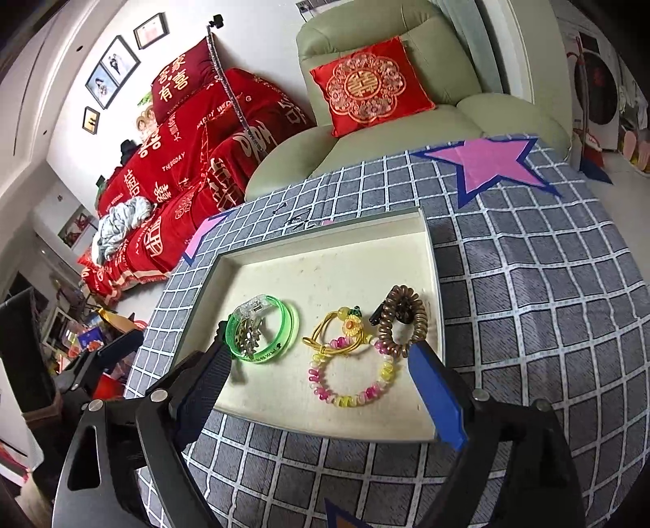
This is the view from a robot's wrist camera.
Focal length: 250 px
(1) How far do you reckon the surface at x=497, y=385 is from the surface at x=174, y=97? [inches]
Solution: 78.0 inches
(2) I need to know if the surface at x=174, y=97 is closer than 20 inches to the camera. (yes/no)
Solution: no
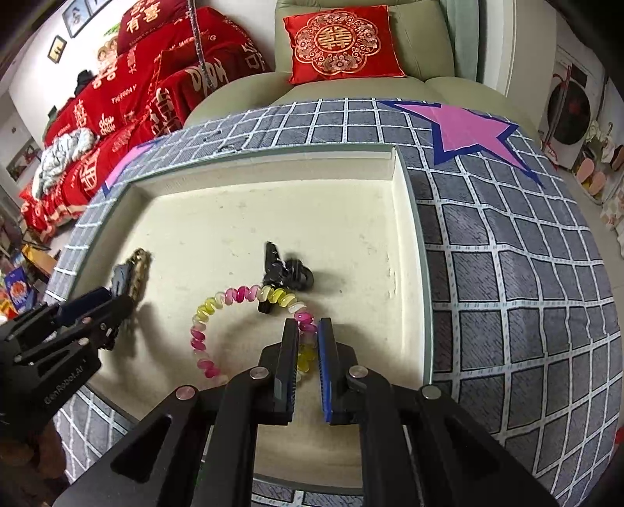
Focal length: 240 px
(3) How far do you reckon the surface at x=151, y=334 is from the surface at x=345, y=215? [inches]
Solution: 6.8 inches
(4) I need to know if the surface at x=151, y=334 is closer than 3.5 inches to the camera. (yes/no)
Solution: no
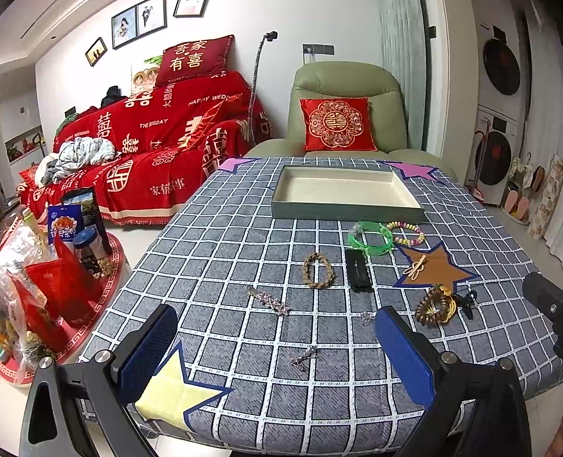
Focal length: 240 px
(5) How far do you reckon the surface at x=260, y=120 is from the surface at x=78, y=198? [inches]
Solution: 55.5 inches
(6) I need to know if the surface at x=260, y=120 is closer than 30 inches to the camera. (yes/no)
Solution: no
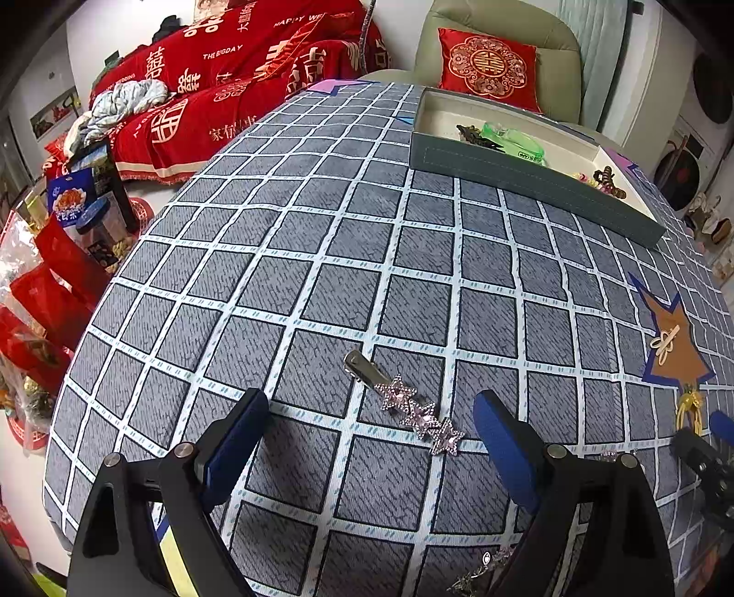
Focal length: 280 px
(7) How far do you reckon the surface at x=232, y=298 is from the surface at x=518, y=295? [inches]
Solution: 6.5 inches
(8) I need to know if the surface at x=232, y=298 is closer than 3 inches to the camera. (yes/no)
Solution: no
